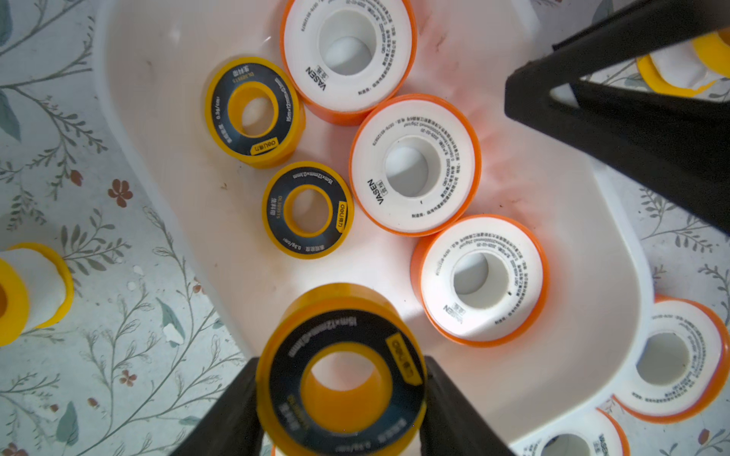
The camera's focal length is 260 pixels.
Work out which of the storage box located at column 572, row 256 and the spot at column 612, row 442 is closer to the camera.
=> storage box located at column 572, row 256
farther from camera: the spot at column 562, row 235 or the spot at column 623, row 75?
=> spot at column 623, row 75
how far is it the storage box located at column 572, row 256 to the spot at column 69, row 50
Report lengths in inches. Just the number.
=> 12.7
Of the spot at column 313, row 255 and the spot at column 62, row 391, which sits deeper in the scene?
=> spot at column 62, row 391
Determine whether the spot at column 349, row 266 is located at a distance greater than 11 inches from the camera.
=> no
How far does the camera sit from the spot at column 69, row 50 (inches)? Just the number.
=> 6.6
